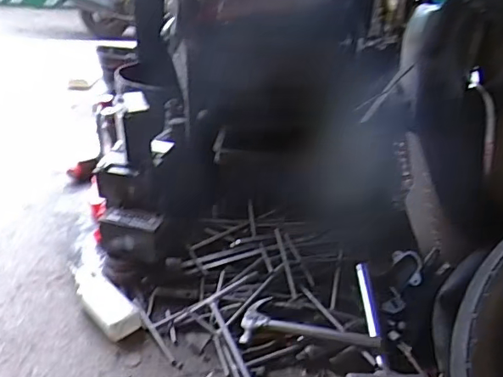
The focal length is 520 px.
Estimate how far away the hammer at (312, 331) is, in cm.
111.6
